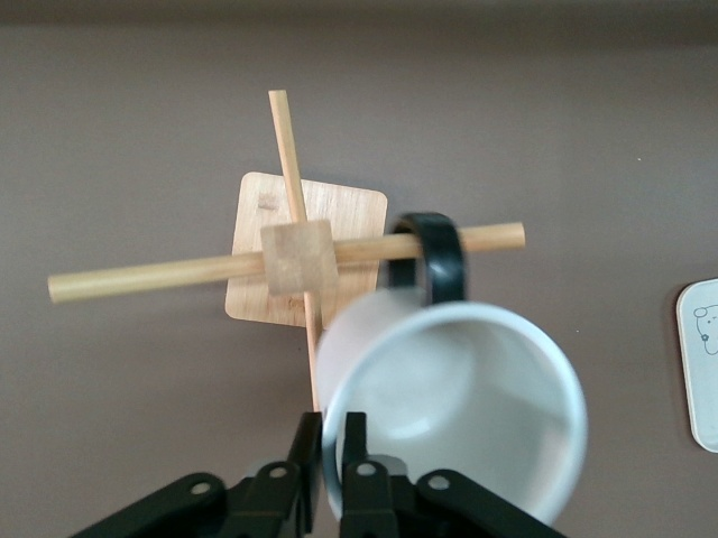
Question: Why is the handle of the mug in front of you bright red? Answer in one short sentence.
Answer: The mug's handle is black, not bright red.

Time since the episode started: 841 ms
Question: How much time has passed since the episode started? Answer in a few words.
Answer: 841 ms

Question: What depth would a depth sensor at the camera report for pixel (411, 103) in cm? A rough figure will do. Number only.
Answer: 49

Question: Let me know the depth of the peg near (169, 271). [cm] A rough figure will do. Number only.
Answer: 18

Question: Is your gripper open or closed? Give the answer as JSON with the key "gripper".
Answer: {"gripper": "closed"}

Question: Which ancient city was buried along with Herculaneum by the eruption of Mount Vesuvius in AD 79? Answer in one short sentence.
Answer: Pompeii was buried by that eruption.

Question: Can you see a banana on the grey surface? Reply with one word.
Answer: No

